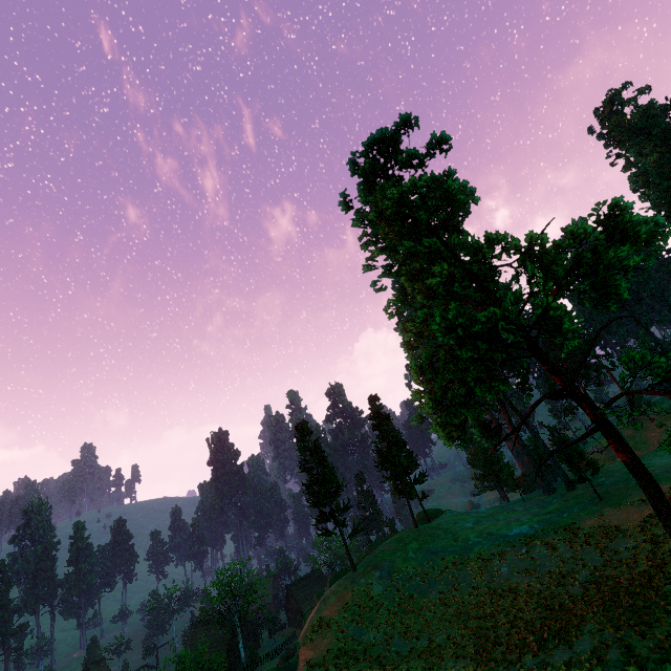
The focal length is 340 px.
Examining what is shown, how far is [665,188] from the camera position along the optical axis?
50688mm

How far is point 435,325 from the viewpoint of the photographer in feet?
26.6

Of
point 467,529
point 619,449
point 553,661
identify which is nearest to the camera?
point 619,449

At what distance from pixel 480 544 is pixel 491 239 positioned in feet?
108

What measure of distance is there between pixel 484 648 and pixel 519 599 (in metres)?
4.86

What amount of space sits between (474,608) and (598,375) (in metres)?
41.2

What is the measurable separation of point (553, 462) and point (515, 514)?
23.5 feet

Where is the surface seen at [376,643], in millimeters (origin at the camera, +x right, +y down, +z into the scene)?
(3223, 23947, 26109)

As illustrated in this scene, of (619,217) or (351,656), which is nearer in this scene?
(619,217)

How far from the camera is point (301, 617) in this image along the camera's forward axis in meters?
66.3

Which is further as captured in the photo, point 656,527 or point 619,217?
point 656,527

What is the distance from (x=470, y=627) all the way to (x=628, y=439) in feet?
153

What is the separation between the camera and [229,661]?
60.1m

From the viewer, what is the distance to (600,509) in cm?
2942

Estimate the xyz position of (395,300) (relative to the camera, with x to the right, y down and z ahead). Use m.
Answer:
(2.44, -1.42, 13.57)

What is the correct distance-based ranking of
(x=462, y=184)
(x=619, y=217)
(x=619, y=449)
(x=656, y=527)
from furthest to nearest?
1. (x=656, y=527)
2. (x=462, y=184)
3. (x=619, y=449)
4. (x=619, y=217)

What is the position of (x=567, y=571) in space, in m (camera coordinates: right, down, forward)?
(16.69, 16.99, 24.11)

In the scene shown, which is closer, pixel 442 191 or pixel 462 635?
pixel 442 191

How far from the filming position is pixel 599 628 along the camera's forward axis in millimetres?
16391

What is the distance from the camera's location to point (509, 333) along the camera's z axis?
817cm

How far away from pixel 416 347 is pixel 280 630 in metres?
84.5

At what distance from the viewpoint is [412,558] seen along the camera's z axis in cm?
3325

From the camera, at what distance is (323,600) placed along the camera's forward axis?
32969mm
